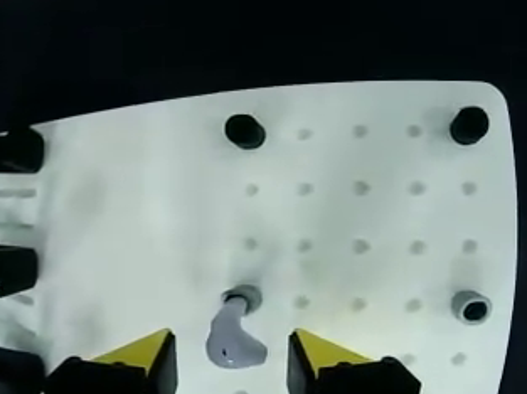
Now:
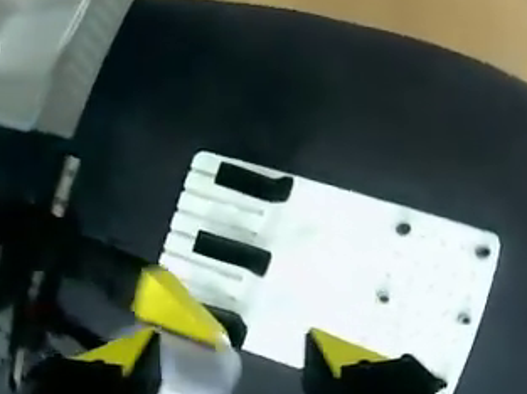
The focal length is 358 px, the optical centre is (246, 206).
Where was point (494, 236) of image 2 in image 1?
[487, 87]
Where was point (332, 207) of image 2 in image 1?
[114, 147]
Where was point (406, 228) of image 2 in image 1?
[247, 129]
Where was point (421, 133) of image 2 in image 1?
out of view
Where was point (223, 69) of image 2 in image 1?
[6, 33]
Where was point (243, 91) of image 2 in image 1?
[19, 45]
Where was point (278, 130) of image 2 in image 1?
[49, 69]
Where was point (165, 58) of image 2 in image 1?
out of view
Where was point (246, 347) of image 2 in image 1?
out of view
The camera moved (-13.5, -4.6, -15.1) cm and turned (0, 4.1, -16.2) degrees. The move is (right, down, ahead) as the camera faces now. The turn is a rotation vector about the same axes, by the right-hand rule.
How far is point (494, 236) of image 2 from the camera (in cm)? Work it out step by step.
Same point in image 1: (487, 87)
Lens distortion: too large to triangulate
Estimated depth ≈ 26.5 cm
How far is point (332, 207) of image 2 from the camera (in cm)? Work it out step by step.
Same point in image 1: (114, 147)
Lens distortion: too large to triangulate
Estimated depth ≈ 30.1 cm
